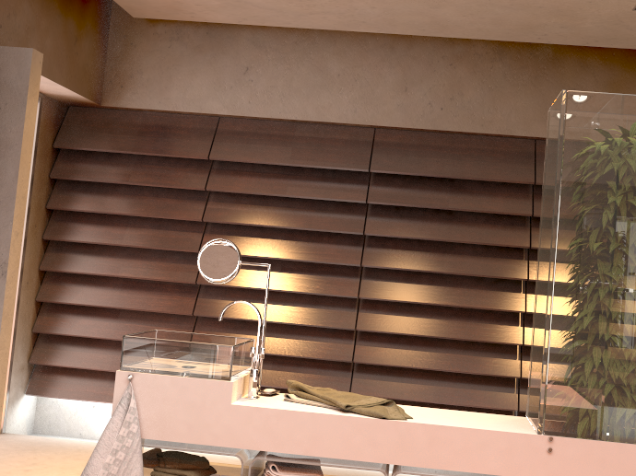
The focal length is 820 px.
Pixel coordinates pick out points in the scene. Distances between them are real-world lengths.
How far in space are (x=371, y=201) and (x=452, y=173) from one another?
0.51 metres

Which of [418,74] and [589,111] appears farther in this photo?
[418,74]

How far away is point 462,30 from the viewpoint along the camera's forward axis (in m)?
4.51

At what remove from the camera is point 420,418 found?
115 inches

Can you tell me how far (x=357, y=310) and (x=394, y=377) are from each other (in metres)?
0.45

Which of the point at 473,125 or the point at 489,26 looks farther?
the point at 473,125

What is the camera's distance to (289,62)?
16.5 ft

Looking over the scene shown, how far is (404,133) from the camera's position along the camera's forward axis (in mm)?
4986

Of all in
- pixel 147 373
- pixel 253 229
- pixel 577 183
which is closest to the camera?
pixel 577 183

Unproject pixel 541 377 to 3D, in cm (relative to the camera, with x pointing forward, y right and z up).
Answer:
(278, 77, -48)

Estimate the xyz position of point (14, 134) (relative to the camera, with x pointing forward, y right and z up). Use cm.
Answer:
(381, -138, 47)

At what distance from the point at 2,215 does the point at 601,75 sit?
3.37 meters

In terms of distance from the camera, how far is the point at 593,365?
9.02 feet

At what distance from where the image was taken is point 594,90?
4767mm

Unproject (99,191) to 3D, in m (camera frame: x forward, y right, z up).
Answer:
(5.17, -1.35, 0.29)

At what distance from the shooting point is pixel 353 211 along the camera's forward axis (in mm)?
4938

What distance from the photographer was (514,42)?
485cm

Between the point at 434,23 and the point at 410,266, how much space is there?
4.60 ft

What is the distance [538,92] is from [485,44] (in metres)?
0.44

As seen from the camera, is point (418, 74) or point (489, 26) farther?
point (418, 74)

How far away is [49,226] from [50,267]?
10.2 inches

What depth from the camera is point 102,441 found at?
2.90 meters

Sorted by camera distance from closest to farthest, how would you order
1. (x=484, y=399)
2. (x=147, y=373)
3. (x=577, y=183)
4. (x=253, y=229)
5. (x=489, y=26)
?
1. (x=577, y=183)
2. (x=147, y=373)
3. (x=489, y=26)
4. (x=484, y=399)
5. (x=253, y=229)
